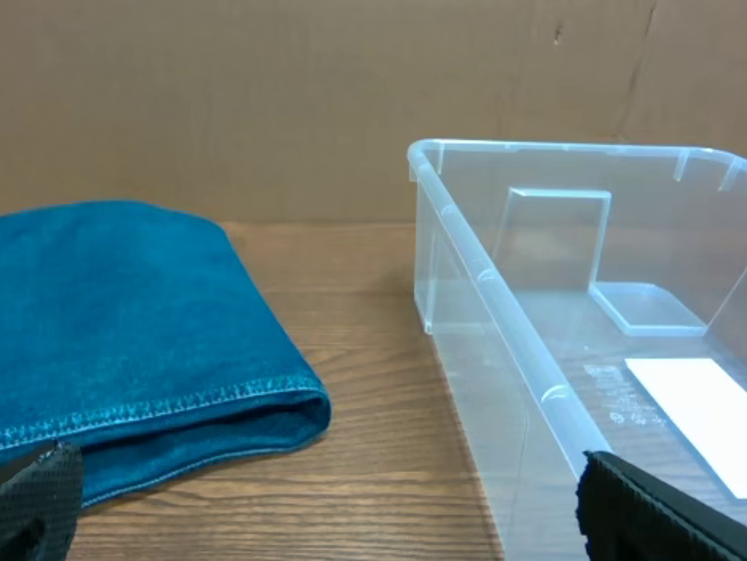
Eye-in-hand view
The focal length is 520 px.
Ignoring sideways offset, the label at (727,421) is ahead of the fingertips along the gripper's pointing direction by 20.1 centimeters.
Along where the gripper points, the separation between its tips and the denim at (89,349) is 18.6 centimeters.
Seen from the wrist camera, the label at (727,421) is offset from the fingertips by 26.8 centimeters to the right.
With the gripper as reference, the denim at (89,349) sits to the left.
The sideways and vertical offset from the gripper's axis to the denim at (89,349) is 14.1 centimeters to the left and 9.4 centimeters down.
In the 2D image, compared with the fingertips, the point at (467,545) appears lower.
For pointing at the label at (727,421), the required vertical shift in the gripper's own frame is down.
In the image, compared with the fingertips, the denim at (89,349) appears higher.
